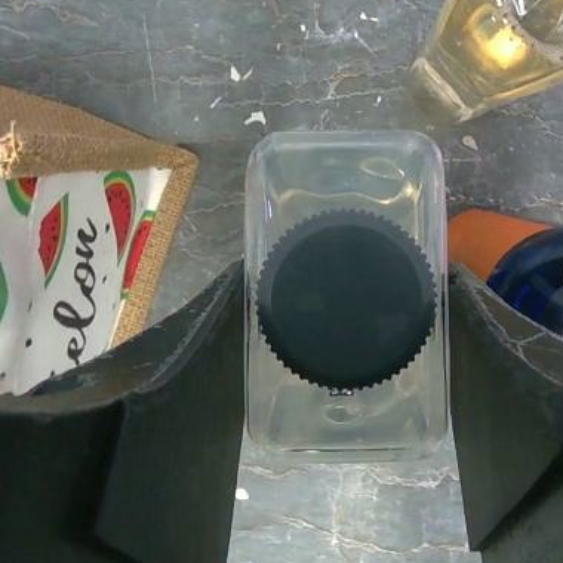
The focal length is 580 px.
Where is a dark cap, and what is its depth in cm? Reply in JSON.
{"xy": [347, 282], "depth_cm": 12.0}
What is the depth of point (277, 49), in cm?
29.8
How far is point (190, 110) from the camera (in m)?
0.30
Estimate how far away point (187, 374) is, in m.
0.08
